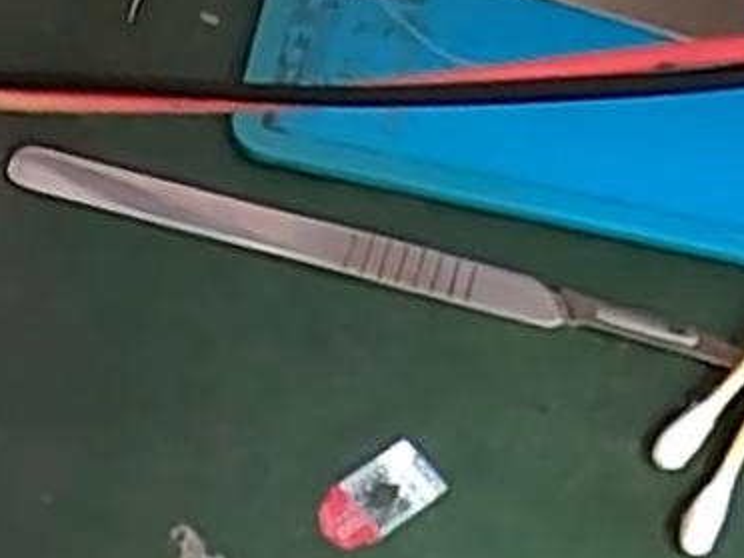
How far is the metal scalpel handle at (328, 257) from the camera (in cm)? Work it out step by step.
Endpoints: (8, 162), (739, 356)
Actual size ≈ 12.9 cm
Size in pixels = √((739 − 8)² + (356 − 162)²) = 756 px
Focal length ≈ 1420 px
Distance from the camera = focal length × actual size / size in pixels = 1420 × 12.9 / 756 = 24.2 cm
